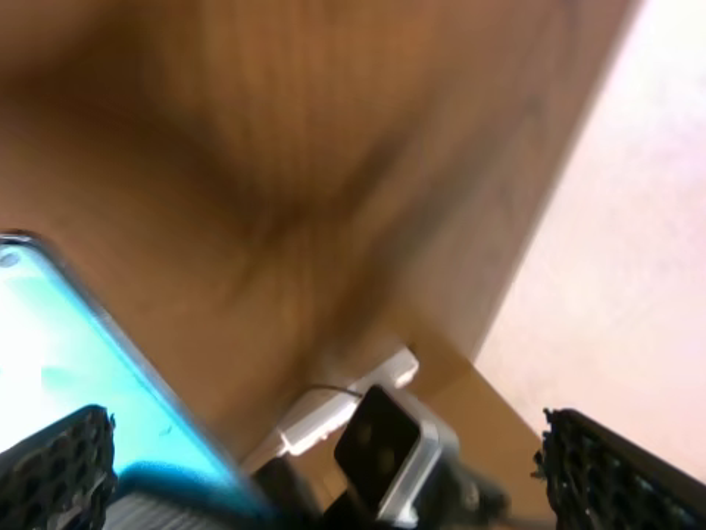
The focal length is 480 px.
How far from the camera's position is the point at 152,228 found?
0.239 meters

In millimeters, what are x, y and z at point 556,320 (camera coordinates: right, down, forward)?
(300, 82, 722)

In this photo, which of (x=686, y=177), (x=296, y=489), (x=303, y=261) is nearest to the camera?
(x=296, y=489)

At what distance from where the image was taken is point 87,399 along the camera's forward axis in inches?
5.19

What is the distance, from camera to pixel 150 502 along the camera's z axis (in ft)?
0.438

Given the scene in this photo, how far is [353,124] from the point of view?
0.275m

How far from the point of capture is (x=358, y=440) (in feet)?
0.670

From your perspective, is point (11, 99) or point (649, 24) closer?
point (11, 99)

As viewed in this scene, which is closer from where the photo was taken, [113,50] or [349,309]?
[113,50]

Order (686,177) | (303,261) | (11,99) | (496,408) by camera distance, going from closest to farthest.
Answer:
(11,99)
(303,261)
(686,177)
(496,408)

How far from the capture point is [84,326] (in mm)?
124

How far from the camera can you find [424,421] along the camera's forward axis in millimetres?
186

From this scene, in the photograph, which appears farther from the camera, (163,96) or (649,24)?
(649,24)

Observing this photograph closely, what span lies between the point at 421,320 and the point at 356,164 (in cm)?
35.5

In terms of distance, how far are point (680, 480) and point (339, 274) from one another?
33.5 centimetres

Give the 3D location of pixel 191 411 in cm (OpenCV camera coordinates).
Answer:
(-14.5, 13.1, 42.0)

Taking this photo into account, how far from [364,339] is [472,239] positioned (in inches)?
6.47

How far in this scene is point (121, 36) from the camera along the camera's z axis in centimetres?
16.6

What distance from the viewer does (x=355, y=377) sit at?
63.7cm

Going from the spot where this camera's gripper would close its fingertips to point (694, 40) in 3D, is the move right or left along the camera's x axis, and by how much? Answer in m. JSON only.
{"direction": "right", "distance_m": 0.259}

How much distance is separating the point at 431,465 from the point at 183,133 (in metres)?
0.174

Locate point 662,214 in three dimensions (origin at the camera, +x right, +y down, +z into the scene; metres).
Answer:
(0.296, -0.049, 0.471)

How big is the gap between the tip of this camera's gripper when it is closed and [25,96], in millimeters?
157

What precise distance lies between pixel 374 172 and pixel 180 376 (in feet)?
0.695

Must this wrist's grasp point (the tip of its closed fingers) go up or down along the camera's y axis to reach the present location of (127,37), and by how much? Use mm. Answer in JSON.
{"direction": "up", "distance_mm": 116}

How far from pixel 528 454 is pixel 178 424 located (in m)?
0.990

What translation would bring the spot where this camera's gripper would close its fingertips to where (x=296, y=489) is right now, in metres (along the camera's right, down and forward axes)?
(-0.017, 0.055, 0.094)
